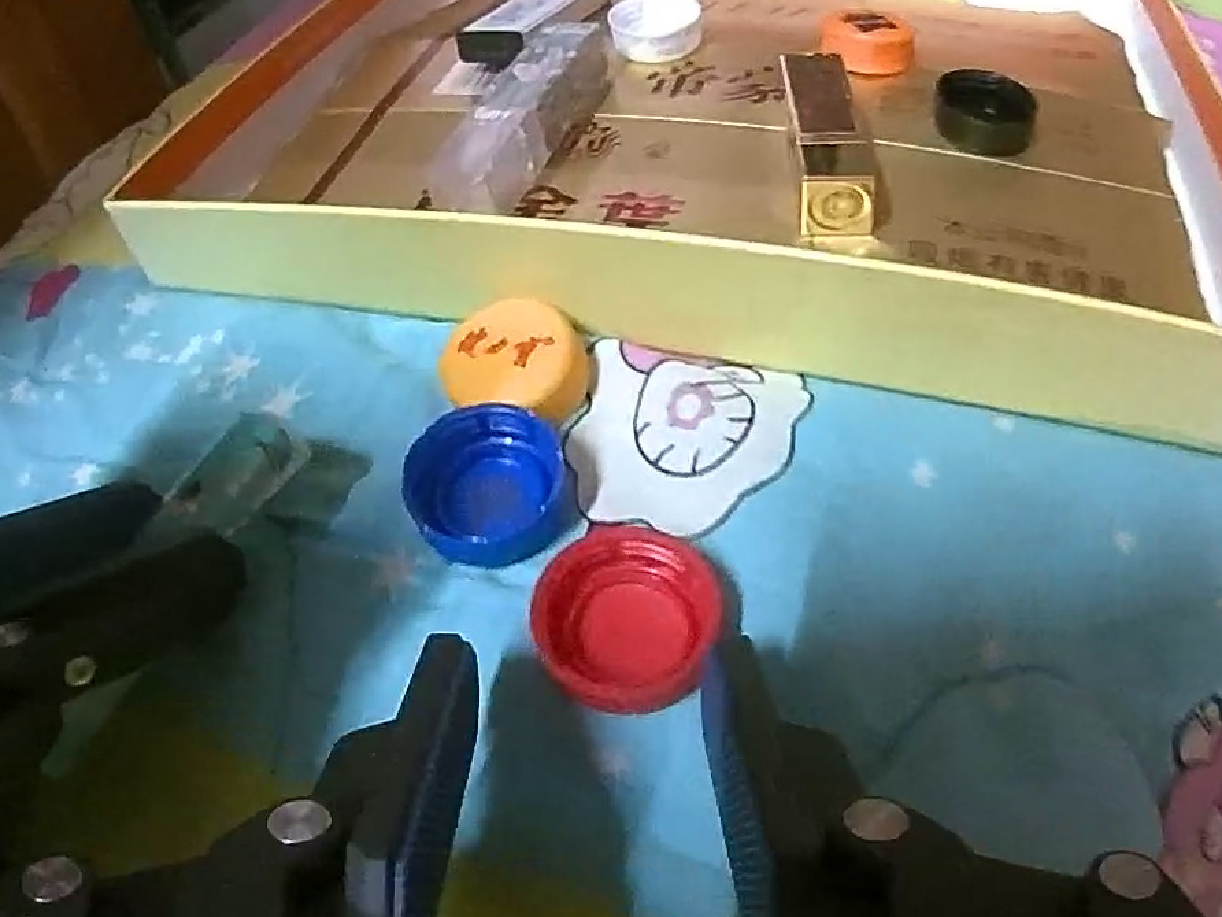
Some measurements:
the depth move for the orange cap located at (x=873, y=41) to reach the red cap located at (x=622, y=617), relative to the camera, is closer
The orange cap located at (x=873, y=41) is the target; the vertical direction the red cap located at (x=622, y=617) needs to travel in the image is up.
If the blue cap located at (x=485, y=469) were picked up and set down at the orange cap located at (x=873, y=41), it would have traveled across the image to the right.
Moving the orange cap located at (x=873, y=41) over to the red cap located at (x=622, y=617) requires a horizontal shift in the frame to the left.
